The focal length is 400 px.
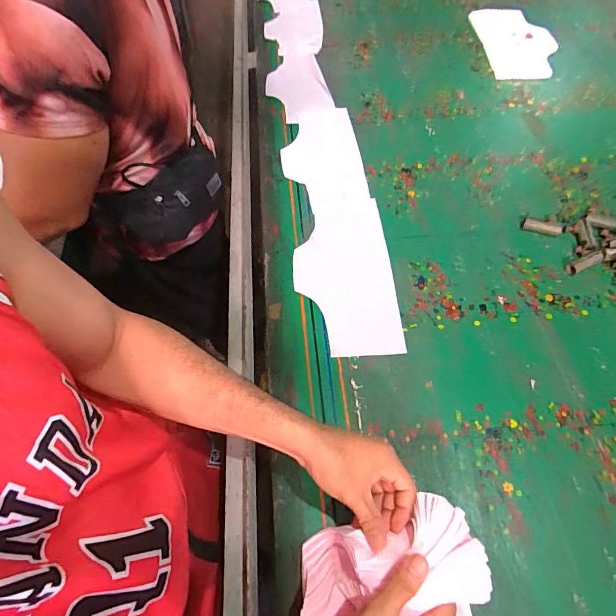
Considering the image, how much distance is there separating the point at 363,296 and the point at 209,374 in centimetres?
32.4

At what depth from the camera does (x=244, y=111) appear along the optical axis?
3.379ft

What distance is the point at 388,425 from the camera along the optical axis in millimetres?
549

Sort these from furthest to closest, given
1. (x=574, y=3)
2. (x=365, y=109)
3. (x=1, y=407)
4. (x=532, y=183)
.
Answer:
(x=574, y=3) > (x=365, y=109) > (x=532, y=183) > (x=1, y=407)

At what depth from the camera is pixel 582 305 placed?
0.625m

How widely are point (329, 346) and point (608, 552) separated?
0.412 meters

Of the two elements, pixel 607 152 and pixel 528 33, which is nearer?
pixel 607 152

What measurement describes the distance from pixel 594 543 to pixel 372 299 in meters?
0.412

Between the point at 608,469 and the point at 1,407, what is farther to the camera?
the point at 608,469

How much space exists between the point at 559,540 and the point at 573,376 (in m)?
0.217

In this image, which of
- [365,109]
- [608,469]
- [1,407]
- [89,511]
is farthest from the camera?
[365,109]

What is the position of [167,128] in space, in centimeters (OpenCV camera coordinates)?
(-25.2, -32.4, 71.5)

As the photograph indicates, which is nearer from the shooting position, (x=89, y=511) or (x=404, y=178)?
(x=89, y=511)

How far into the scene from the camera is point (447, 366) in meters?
0.589

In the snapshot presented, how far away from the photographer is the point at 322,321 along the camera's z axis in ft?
2.096

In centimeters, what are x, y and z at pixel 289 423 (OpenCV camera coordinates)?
(-1.9, 12.1, 42.0)

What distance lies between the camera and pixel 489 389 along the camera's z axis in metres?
0.568

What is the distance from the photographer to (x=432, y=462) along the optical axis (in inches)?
20.66

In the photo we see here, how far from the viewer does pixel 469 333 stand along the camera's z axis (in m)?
0.615

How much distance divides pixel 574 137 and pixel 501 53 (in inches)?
12.38

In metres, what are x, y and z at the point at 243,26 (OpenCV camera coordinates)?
(-0.192, -0.835, 1.173)

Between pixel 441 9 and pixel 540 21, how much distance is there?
0.263m

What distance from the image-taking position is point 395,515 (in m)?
0.420
